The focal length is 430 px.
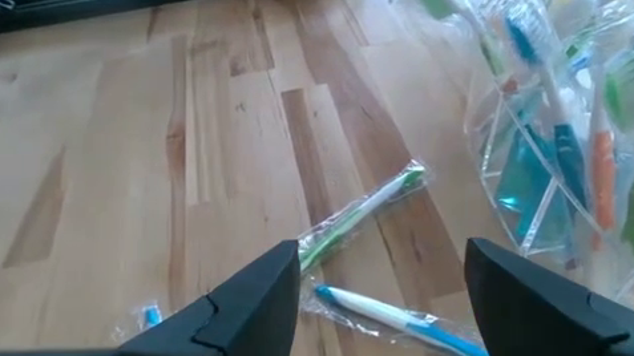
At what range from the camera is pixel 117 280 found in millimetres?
294

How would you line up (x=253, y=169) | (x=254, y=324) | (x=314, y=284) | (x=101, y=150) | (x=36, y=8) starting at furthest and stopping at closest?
(x=36, y=8)
(x=101, y=150)
(x=253, y=169)
(x=314, y=284)
(x=254, y=324)

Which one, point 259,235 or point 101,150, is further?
point 101,150

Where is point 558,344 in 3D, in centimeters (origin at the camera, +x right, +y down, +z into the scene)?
(3.8, 2.6, 6.5)

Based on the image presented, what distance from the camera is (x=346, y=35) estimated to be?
1.509 feet

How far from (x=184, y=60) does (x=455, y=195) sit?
31.4 cm

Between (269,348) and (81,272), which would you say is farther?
(81,272)

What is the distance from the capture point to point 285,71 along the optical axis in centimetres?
42.8

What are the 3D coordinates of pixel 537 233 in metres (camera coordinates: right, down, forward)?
(0.142, 0.035, 0.266)

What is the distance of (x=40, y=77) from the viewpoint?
0.466 m

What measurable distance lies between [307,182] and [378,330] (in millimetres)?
126

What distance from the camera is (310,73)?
422 mm

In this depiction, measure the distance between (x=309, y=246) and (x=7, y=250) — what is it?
8.59 inches

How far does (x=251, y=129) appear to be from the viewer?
1.238 ft

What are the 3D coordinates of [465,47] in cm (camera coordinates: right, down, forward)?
(15.0, -13.2, 42.3)

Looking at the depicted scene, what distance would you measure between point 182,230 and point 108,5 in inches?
14.37

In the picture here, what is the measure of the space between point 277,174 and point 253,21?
0.239 meters

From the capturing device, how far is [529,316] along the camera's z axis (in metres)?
0.073

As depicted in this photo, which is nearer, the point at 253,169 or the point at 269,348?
the point at 269,348

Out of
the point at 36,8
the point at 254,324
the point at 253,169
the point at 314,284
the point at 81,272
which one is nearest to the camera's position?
the point at 254,324

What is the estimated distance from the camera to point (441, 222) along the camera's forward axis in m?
0.294

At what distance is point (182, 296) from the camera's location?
28.1 centimetres

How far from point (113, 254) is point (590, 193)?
0.297 m
